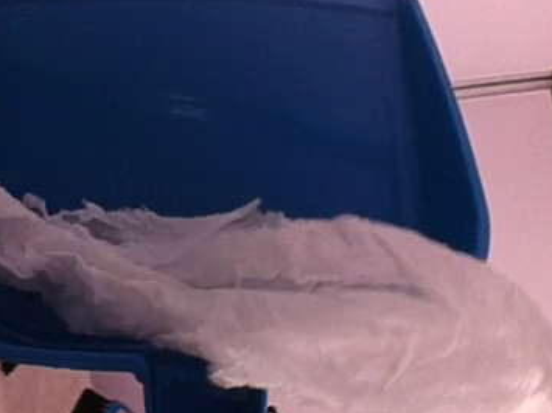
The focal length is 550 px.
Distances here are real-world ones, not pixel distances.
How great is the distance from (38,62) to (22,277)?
0.056 m

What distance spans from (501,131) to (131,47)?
1.001 m

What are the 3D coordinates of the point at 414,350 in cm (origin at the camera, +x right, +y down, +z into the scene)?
(2.6, 2.7, 9.8)

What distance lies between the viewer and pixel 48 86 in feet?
0.406

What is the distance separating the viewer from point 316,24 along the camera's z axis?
0.466 feet

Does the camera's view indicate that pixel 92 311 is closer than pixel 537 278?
Yes

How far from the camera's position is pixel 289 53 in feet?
0.454

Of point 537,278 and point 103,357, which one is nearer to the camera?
point 103,357

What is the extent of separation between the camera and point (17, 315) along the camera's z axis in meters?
0.103

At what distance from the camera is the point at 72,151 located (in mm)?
121

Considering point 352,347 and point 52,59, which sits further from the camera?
point 52,59

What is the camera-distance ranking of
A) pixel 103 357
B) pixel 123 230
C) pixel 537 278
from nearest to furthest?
pixel 103 357 < pixel 123 230 < pixel 537 278

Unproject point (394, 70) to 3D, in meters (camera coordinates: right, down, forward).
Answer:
(0.032, -0.036, 0.142)

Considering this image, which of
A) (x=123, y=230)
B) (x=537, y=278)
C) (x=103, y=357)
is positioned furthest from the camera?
(x=537, y=278)

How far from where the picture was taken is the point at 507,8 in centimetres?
73.5

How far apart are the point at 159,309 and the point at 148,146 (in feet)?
0.146

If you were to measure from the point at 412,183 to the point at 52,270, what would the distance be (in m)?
0.085

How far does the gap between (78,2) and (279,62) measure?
2.19 inches

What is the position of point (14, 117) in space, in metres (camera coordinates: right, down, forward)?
(-0.062, -0.021, 0.120)

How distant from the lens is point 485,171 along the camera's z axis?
99.2 cm

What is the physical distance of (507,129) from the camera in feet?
3.301

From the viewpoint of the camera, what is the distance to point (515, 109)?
1014 millimetres

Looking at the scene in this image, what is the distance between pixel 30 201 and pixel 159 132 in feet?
0.112
